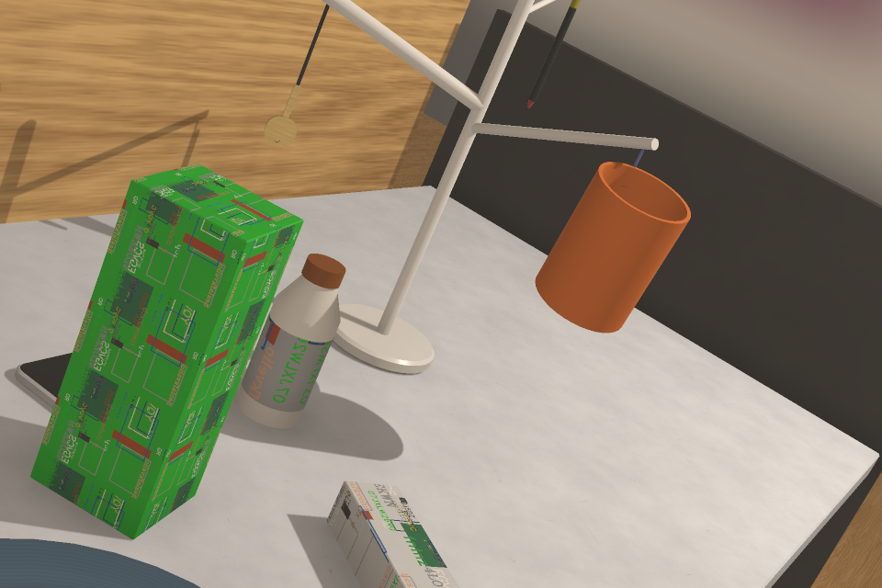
The estimated width of the mug is 2.9 inches.
The box @ (x=163, y=344) is roughly 4.1 inches across.
In the real scene, the box @ (x=163, y=344) and the bottle @ (x=293, y=345) are separated by 8.2 inches, point to point.
At its longest, the box @ (x=163, y=344) measures roughly 8.6 inches.
The longest measurement of the mug is around 5.0 inches.
